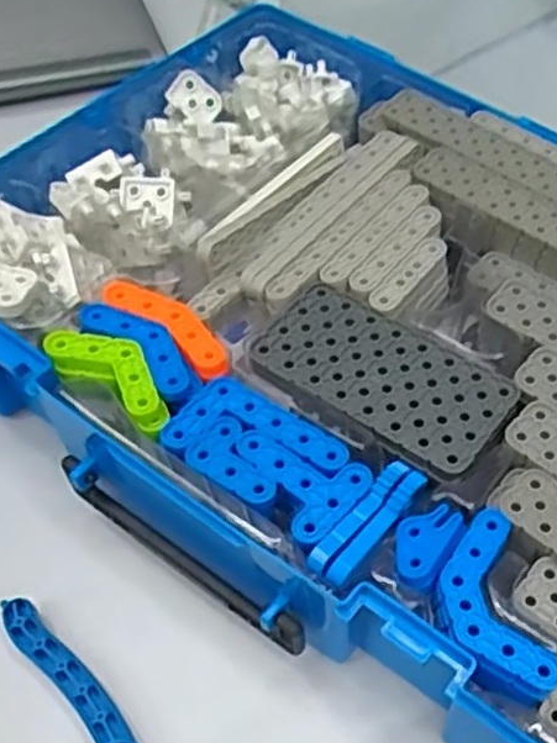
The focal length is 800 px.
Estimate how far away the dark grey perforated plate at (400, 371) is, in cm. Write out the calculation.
Endpoints: (271, 321), (493, 443)
Actual size: about 9.9 cm
Apparent size = sqrt((493 - 271)^2 + (443 - 321)^2) = 253 px
Depth = focal length * actual size / apparent size = 800 * 9.9 / 253 = 31.3 cm
